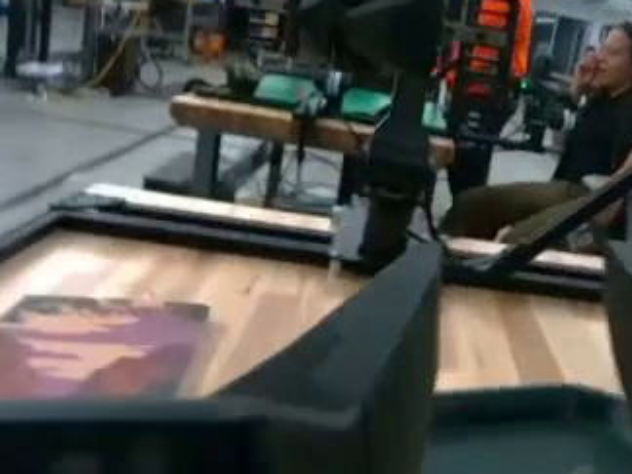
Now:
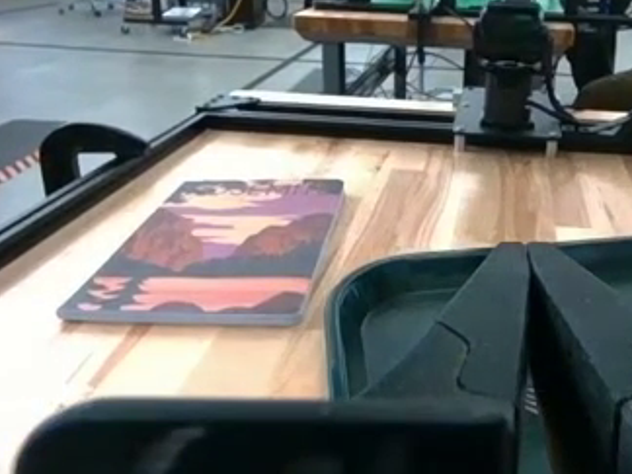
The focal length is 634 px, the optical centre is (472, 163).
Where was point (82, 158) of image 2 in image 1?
out of view
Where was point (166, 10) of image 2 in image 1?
[22, 64]
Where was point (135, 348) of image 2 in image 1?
out of view
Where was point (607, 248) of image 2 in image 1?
[472, 398]
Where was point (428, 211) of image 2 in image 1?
hidden
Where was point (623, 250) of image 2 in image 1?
[490, 403]
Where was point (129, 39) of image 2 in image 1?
out of view
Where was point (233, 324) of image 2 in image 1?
out of view
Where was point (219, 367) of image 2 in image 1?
out of view
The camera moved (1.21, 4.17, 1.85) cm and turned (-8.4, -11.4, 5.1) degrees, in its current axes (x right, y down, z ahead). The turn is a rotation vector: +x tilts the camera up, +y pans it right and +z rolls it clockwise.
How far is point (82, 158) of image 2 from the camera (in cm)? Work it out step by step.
Same point in image 1: out of view, so can't triangulate
Depth ≈ 62.5 cm
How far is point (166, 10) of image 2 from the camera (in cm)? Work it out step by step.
Same point in image 1: (22, 64)
Lens distortion: small
Without the rotation = (22, 64) rotated by (8.4, 11.4, -5.1) degrees = (171, 15)
Shift in x = 171 − 166 = 5 px, too small to triangulate
Depth ≈ 533.7 cm
